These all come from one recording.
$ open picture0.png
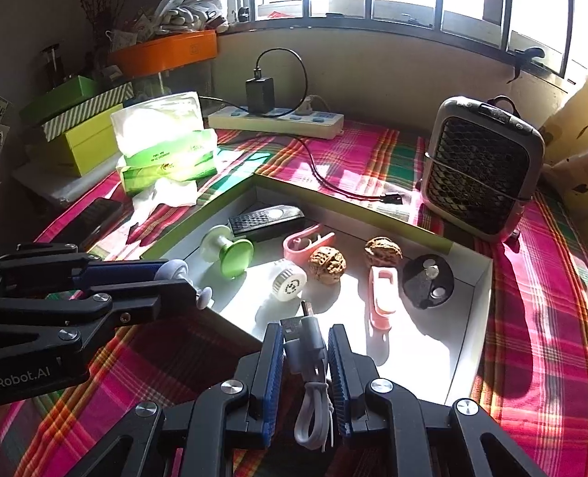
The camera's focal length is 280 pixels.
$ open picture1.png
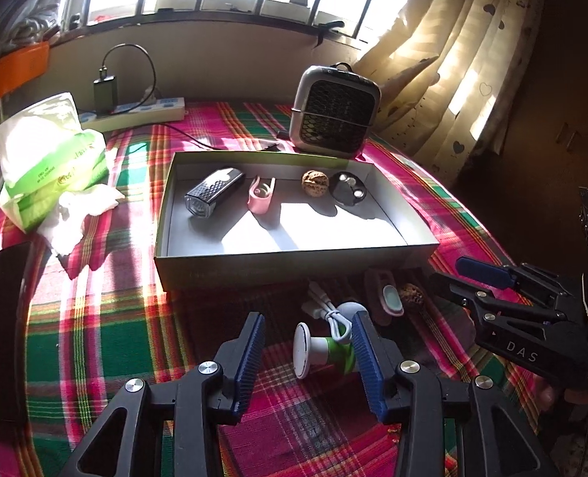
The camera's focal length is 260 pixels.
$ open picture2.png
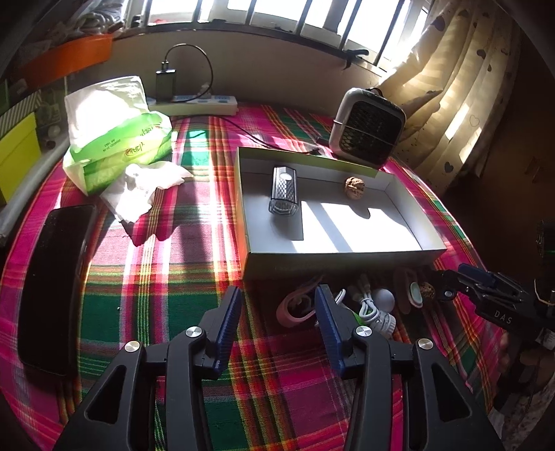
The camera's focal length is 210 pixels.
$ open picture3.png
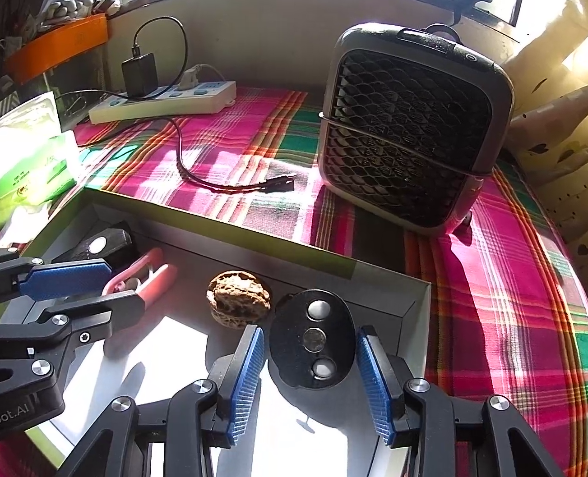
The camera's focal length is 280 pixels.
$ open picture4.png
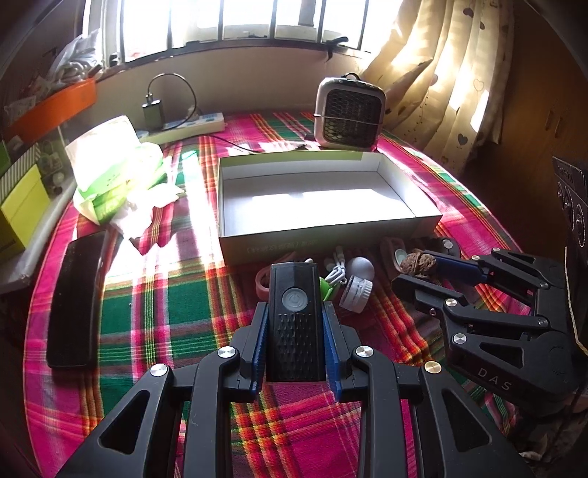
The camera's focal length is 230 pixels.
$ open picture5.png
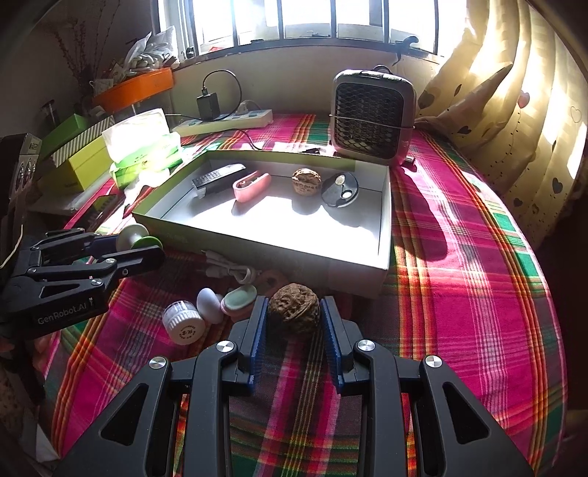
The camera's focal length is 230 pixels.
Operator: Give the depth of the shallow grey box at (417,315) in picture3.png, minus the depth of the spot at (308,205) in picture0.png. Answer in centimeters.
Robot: -14.8 centimetres
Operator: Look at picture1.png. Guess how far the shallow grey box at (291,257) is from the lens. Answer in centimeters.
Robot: approximately 16.8 centimetres
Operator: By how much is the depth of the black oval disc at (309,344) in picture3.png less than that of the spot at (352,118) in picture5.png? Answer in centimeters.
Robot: 15.1 centimetres
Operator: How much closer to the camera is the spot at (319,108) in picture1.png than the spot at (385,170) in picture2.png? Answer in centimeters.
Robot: 6.2 centimetres
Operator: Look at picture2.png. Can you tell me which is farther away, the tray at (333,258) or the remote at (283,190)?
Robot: the remote
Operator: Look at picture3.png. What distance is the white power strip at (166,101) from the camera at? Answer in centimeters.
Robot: approximately 31.8 centimetres
